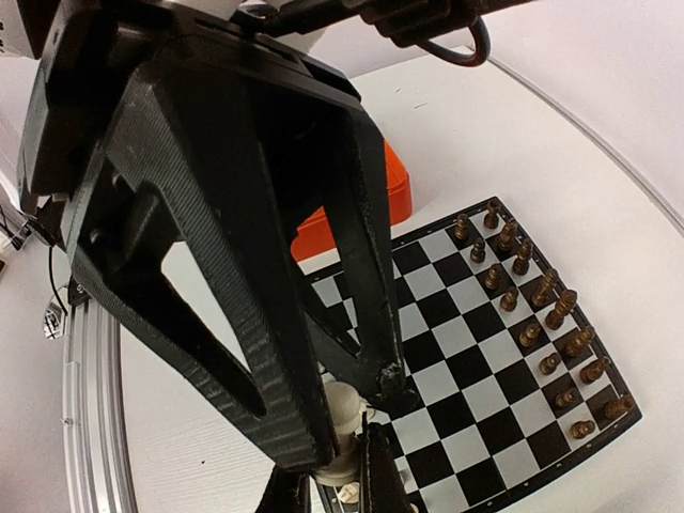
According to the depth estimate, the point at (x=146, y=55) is 6.1 cm from the camera.
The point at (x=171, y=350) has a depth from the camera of 7.5 cm.
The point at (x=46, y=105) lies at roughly 5.3 cm from the camera.
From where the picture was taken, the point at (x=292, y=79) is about 8.1 cm away.
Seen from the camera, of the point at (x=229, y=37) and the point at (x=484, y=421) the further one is the point at (x=484, y=421).
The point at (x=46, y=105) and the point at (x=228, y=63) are 3.8 cm apart.
